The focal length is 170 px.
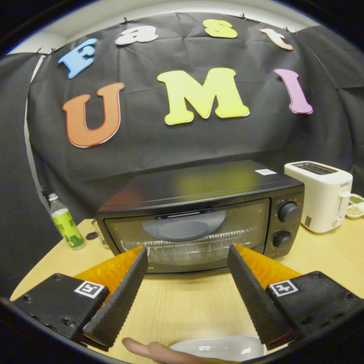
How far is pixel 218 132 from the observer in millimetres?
588

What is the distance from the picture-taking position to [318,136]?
583mm

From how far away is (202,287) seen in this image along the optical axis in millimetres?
248

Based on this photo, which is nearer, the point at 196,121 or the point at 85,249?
the point at 85,249

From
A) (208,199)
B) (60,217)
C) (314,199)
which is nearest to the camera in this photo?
(208,199)

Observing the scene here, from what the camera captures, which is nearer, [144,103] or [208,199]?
[208,199]

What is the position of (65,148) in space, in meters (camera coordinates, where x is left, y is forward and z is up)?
(0.521, 0.594, 0.175)

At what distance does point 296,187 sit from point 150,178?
0.301 meters

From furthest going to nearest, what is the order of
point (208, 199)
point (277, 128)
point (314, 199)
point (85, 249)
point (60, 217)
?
1. point (277, 128)
2. point (85, 249)
3. point (60, 217)
4. point (314, 199)
5. point (208, 199)

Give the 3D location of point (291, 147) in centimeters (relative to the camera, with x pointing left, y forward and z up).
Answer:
(-46.8, 59.2, 17.6)

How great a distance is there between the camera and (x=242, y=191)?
8.21 inches

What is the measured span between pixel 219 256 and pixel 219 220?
94 mm

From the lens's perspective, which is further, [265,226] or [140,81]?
[140,81]

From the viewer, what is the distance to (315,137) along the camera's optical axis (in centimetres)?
58.4

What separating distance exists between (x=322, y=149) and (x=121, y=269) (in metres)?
0.941

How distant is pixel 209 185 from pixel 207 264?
15.7cm

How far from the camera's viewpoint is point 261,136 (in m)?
0.580

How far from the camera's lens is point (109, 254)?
1.253 ft

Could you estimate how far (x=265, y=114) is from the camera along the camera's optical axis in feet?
1.873

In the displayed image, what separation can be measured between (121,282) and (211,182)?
0.221 m

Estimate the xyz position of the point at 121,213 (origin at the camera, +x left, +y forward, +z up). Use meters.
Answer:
(0.085, 0.218, -0.050)

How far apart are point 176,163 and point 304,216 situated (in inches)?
18.08

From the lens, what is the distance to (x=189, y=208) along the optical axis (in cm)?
20.9
